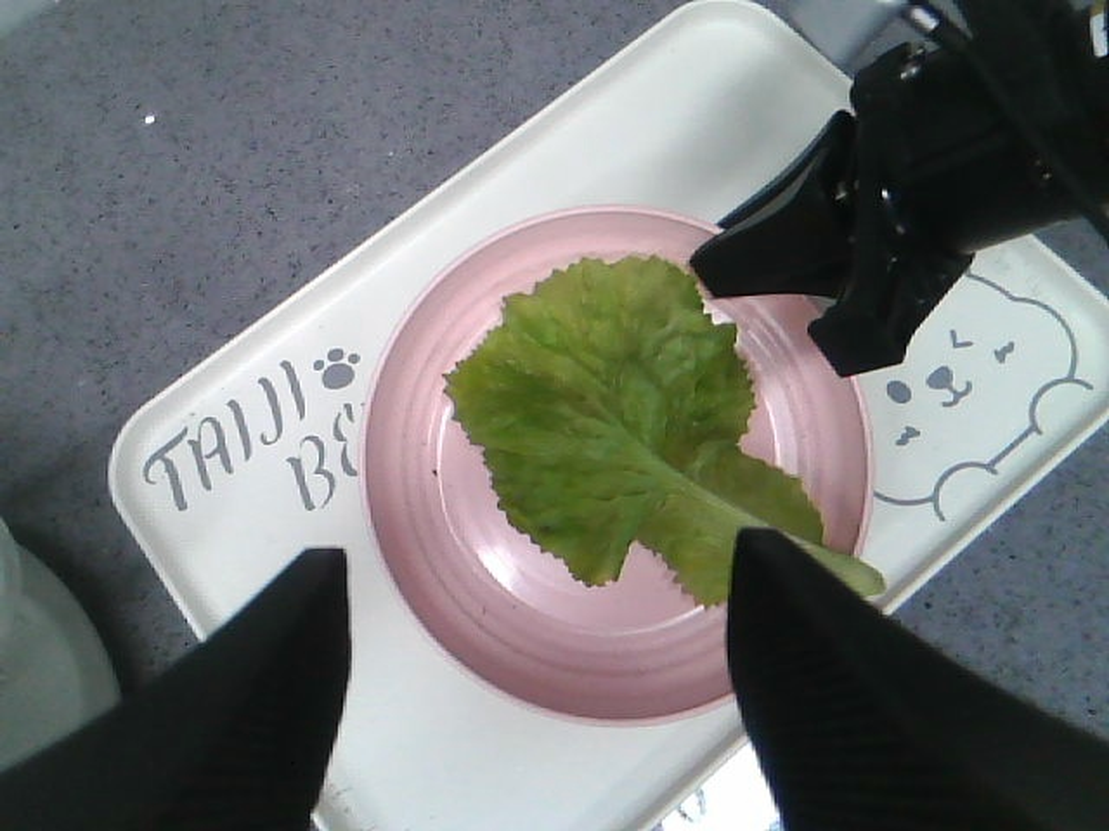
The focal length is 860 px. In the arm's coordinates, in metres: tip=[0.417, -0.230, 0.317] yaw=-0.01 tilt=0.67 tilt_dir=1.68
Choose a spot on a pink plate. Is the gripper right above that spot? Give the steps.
Pink plate: at (626, 650)
Where the gripper would land: (576, 619)
Gap right in the image ≈ 0.019 m
Gap up in the image ≈ -0.012 m
Image right, in the arm's axes = (cos(yaw), sin(yaw)) = (cos(-0.01), sin(-0.01)) = (1.000, -0.010)
Image up, in the arm's axes = (-sin(yaw), cos(yaw)) = (0.010, 1.000)
Move = gap right * image right + gap up * image up = 0.019 * (1.000, -0.010) + (-0.012) * (0.010, 1.000) = (0.019, -0.012) m
Goal = tip + move = (0.417, -0.230) + (0.019, -0.012) = (0.436, -0.242) m
Length of the move = sqrt(0.019^2 + (-0.012)^2) = 0.022 m
Lined up (within 0.02 m)? 0.022 >= 0.02, so no
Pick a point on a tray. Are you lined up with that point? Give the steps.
Tray: at (233, 475)
Where the gripper would land: (576, 619)
Gap right in the image ≈ -0.152 m
Gap up in the image ≈ 0.061 m
Image right, in the arm's axes = (cos(yaw), sin(yaw)) = (cos(-0.01), sin(-0.01)) = (1.000, -0.010)
Image up, in the arm's axes = (-sin(yaw), cos(yaw)) = (0.010, 1.000)
Move = gap right * image right + gap up * image up = -0.152 * (1.000, -0.010) + 0.061 * (0.010, 1.000) = (-0.151, 0.063) m
Goal = tip + move = (0.417, -0.230) + (-0.151, 0.063) = (0.266, -0.167) m
Length of the move = sqrt((-0.151)^2 + 0.063^2) = 0.164 m
Lined up (within 0.02 m)? 0.164 >= 0.02, so no
